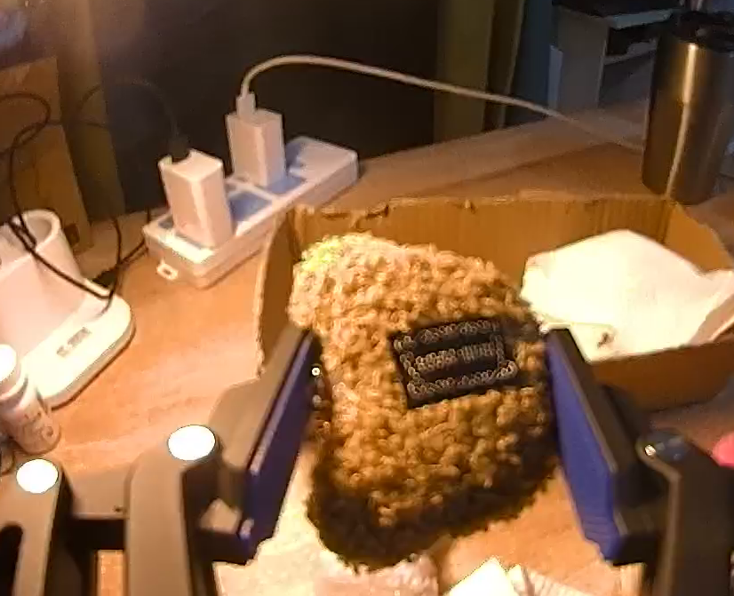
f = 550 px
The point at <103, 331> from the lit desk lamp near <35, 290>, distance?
5.2 cm.
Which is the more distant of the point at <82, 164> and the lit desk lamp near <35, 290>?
The point at <82, 164>.
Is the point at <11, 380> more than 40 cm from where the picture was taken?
No.
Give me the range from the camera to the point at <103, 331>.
32.6 cm.
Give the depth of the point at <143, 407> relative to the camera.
29.9 cm.
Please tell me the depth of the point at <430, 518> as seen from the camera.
9.2 cm.
